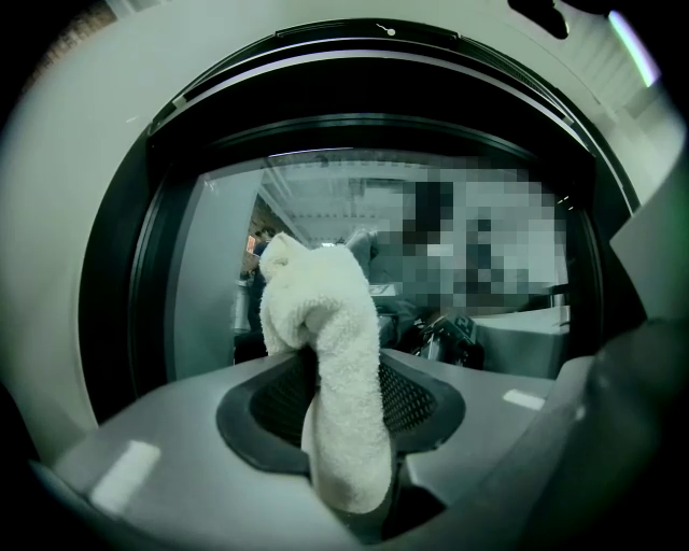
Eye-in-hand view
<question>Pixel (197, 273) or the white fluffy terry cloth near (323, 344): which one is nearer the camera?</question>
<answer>the white fluffy terry cloth near (323, 344)</answer>
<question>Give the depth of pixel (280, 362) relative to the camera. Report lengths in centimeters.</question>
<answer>About 8 cm.</answer>
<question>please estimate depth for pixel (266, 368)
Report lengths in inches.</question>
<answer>3 in, roughly.</answer>
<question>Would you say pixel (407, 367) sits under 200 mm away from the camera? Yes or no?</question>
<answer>Yes</answer>
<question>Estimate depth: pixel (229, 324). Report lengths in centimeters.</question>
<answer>Roughly 48 cm.</answer>
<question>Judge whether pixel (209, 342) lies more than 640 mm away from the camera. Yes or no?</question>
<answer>No</answer>
